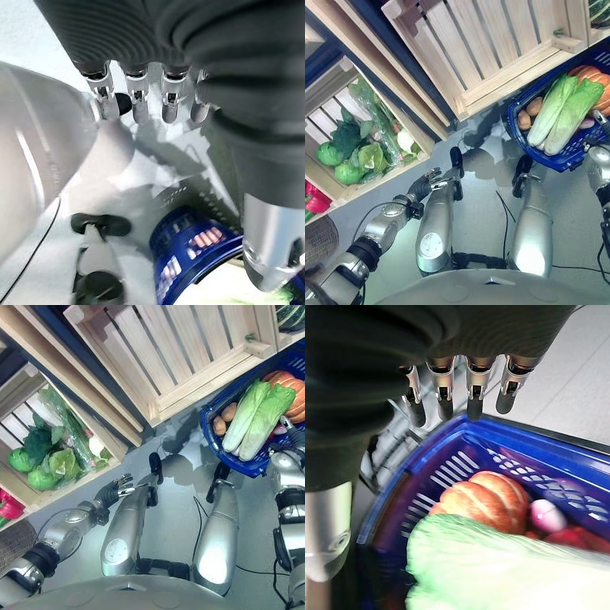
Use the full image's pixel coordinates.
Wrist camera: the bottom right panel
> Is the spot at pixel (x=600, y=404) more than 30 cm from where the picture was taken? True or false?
True.
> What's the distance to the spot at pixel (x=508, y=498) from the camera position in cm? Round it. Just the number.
29
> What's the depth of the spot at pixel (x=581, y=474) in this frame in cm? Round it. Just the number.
21
